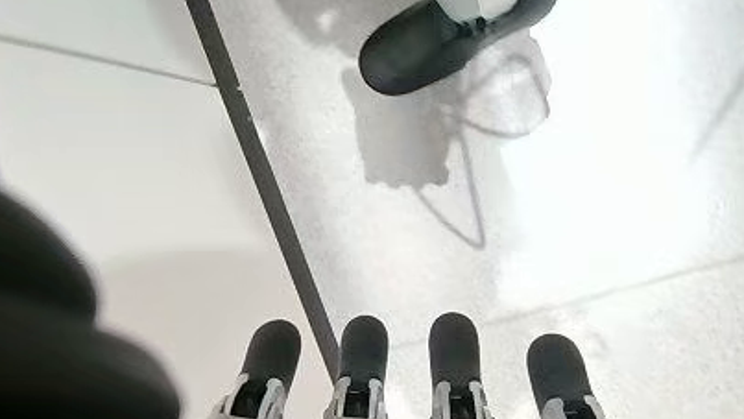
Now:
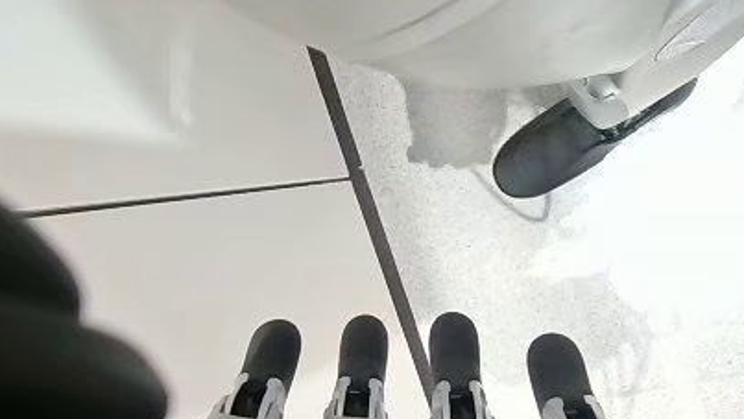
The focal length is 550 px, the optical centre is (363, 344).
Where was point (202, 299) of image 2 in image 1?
[1, 150]
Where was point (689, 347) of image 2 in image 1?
[570, 267]
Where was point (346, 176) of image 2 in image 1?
[211, 80]
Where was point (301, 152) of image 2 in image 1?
[153, 39]
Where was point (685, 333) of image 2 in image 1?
[566, 252]
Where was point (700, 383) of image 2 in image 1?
[582, 303]
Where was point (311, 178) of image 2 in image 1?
[165, 68]
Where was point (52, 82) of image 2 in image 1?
out of view
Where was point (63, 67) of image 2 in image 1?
out of view
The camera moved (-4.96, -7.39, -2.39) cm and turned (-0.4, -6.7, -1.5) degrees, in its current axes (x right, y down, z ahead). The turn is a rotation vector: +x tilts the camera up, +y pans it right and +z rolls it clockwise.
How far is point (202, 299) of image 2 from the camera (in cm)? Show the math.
In image 1: (1, 150)
Lens distortion: small
Without the rotation = (1, 150) rotated by (0.4, 6.7, 1.5) degrees = (91, 150)
Shift in y = 150 - 299 = -149 px
Pixels from centre = 150 - 344 = -194 px
Depth = (focal length · move down - pixels from centre · move ahead) / shift = (550 · (-7.39) - (-194) · (-2.39)) / (-149) = (-4064.5 - 463.66) / (-149) = -4528.16 / (-149) = 30.4 cm
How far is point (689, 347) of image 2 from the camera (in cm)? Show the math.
In image 1: (570, 267)
Lens distortion: small
Without the rotation = (570, 267) rotated by (0.4, 6.7, 1.5) degrees = (650, 265)
Shift in y = 265 - 347 = -82 px
Pixels from centre = 265 - 344 = -79 px
Depth = (focal length · move down - pixels from centre · move ahead) / shift = (550 · (-7.39) - (-79) · (-2.39)) / (-82) = (-4064.5 - 188.81) / (-82) = -4253.31 / (-82) = 51.9 cm
